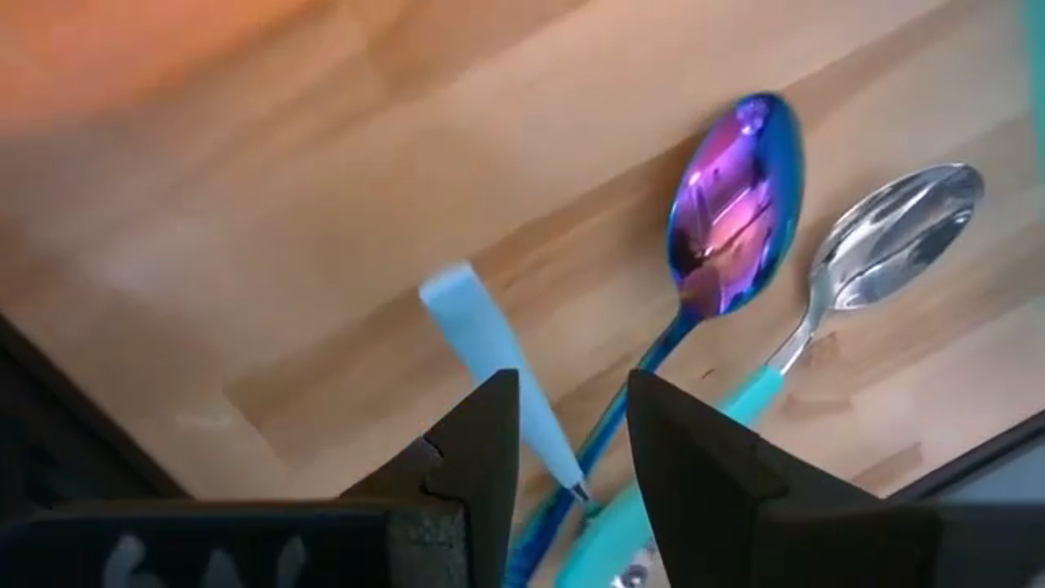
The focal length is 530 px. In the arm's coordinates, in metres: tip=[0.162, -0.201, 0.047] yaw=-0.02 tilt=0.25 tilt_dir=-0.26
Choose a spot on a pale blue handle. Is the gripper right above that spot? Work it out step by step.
Pale blue handle: at (474, 327)
Going straight down, the gripper lands at: (515, 288)
Offset right in the image ≈ -0.014 m
Offset up in the image ≈ -0.008 m
Image right, in the arm's axes = (cos(yaw), sin(yaw)) = (cos(-0.02), sin(-0.02)) = (1.000, -0.020)
Image up, in the arm's axes = (-sin(yaw), cos(yaw)) = (0.020, 1.000)
Move = offset right × image right + offset up × image up = -0.014 × (1.000, -0.020) + (-0.008) × (0.020, 1.000) = (-0.014, -0.008) m
New position = tip + move = (0.162, -0.201) + (-0.014, -0.008) = (0.148, -0.209) m
Length of the move = √((-0.014)² + (-0.008)²) = 0.016 m
Lined up (within 0.02 m)? 0.016 < 0.02, so yes
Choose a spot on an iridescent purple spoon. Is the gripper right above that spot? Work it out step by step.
Iridescent purple spoon: at (737, 195)
Going straight down, the gripper lands at: (515, 288)
Offset right in the image ≈ 0.061 m
Offset up in the image ≈ 0.028 m
Image right, in the arm's axes = (cos(yaw), sin(yaw)) = (cos(-0.02), sin(-0.02)) = (1.000, -0.020)
Image up, in the arm's axes = (-sin(yaw), cos(yaw)) = (0.020, 1.000)
Move = offset right × image right + offset up × image up = 0.061 × (1.000, -0.020) + 0.028 × (0.020, 1.000) = (0.062, 0.027) m
New position = tip + move = (0.162, -0.201) + (0.062, 0.027) = (0.224, -0.174) m
Length of the move = √(0.062² + 0.027²) = 0.068 m
Lined up (within 0.02 m)? 0.068 ≥ 0.02, so no
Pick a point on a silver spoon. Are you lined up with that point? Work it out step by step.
Silver spoon: at (898, 237)
Going straight down, the gripper lands at: (515, 288)
Offset right in the image ≈ 0.130 m
Offset up in the image ≈ 0.009 m
Image right, in the arm's axes = (cos(yaw), sin(yaw)) = (cos(-0.02), sin(-0.02)) = (1.000, -0.020)
Image up, in the arm's axes = (-sin(yaw), cos(yaw)) = (0.020, 1.000)
Move = offset right × image right + offset up × image up = 0.130 × (1.000, -0.020) + 0.009 × (0.020, 1.000) = (0.130, 0.006) m
New position = tip + move = (0.162, -0.201) + (0.130, 0.006) = (0.292, -0.195) m
Length of the move = √(0.130² + 0.006²) = 0.130 m
Lined up (within 0.02 m)? 0.130 ≥ 0.02, so no
